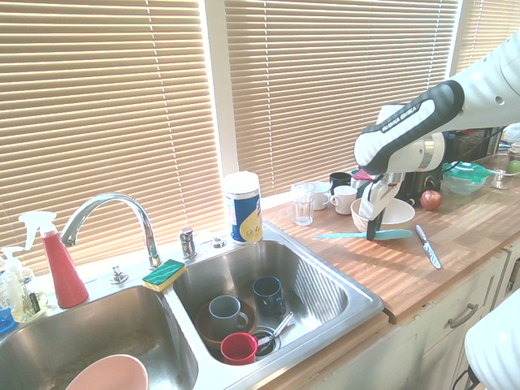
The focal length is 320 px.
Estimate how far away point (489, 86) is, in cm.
43.2
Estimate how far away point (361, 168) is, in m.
0.654
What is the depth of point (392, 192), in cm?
82.4
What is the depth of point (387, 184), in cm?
76.3
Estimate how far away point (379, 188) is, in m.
0.731
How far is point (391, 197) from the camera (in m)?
0.831
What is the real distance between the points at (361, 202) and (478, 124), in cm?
30.8
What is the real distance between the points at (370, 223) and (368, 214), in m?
0.102
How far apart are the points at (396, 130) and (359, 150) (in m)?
0.096
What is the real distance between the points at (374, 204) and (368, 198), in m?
0.020
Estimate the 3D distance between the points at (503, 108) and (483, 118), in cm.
2.7
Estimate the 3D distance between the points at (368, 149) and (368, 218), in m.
0.194
